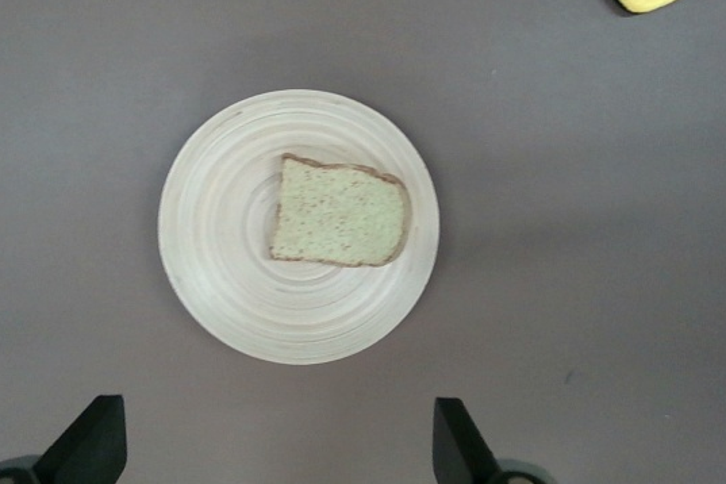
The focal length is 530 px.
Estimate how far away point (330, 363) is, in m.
0.630
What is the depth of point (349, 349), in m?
0.601
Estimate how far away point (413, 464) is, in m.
0.650
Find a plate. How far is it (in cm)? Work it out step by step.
Pixel: (288, 312)
Edge pixels: (158, 227), (438, 227)
Size in the image = 438 - 158 = 280 px
Physical size: about 30.4 cm
Distance from the camera = focal length * physical size / size in the image = 530 * 30.4 / 280 = 57.5 cm
